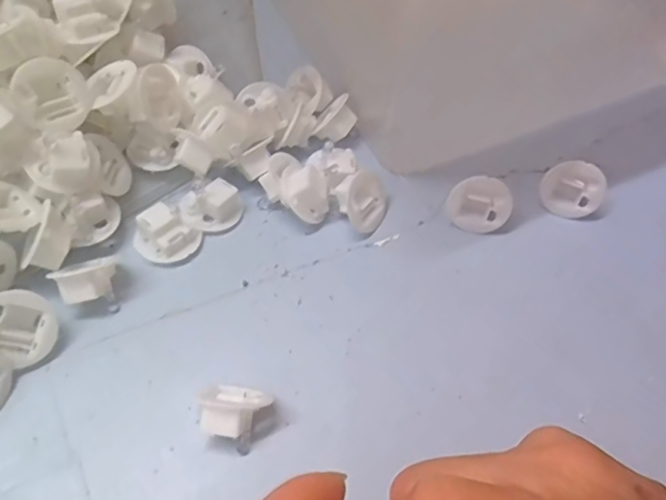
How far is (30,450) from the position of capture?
0.227 metres

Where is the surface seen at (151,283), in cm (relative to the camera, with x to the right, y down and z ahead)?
(-8.8, 1.6, 27.2)

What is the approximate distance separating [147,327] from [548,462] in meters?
0.182

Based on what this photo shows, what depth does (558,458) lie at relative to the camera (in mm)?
152

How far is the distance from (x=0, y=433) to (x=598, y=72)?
383 mm

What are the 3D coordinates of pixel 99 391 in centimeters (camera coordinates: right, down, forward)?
(-10.1, 6.1, 24.3)

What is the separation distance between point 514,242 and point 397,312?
0.080 metres

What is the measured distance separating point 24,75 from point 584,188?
28.6 cm

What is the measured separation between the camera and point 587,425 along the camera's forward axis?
0.251 meters

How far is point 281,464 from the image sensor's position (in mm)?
232

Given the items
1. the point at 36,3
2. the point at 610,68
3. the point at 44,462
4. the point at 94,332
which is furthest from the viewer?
the point at 610,68

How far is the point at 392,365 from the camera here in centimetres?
26.2

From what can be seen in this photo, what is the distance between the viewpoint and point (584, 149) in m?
0.346

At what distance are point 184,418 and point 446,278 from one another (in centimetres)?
14.4

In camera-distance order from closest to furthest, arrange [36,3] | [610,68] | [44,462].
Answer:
[44,462], [36,3], [610,68]

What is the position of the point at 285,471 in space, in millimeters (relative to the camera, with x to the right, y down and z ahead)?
(-19, 91, 231)

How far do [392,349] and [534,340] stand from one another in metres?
0.072

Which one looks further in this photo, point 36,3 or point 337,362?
point 36,3

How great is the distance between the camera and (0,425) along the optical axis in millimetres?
232

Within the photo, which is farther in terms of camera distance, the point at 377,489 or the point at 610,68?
the point at 610,68

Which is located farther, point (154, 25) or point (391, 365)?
point (154, 25)

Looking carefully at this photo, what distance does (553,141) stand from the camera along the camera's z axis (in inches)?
13.57

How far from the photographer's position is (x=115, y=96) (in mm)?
276
